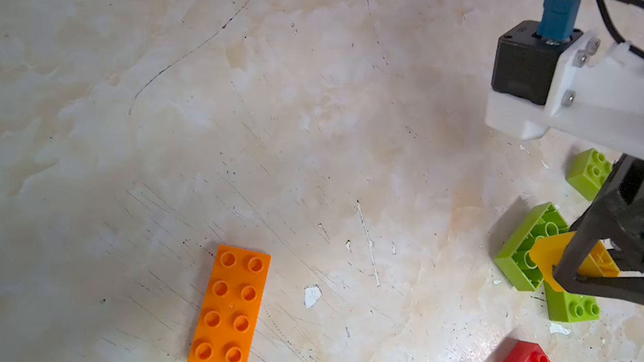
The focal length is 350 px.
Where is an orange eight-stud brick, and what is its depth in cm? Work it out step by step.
Location: (230, 307)
Opposite edges: (203, 304), (258, 317)
Size in the image = √((258 − 203)² + (317 − 304)²) = 57 px
True size ≈ 3.2 cm
Distance from the camera = focal length × true size / size in the image = 350 × 3.2 / 57 = 19.6 cm
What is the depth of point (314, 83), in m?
0.264
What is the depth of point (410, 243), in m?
0.259
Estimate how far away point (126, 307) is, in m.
0.195
